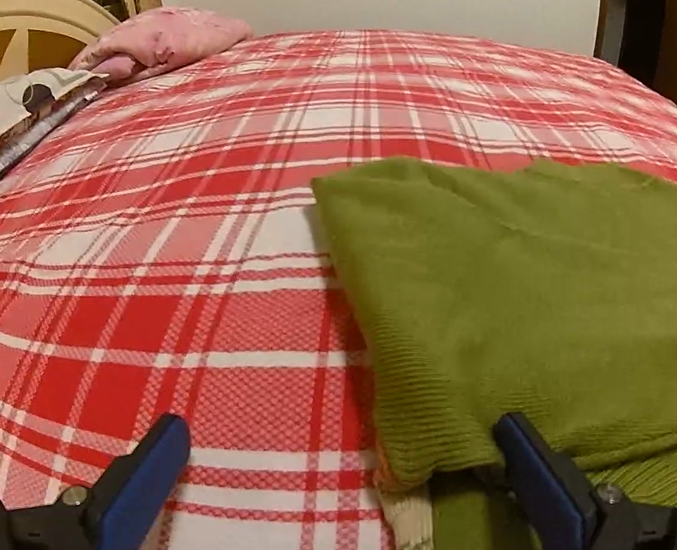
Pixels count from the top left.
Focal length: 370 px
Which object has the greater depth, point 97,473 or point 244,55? I'd go with point 244,55.
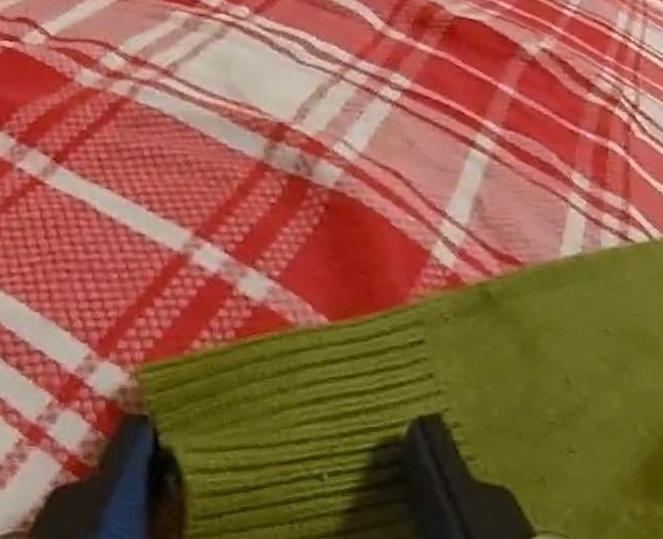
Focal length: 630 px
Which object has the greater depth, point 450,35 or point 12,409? I'd go with point 450,35.
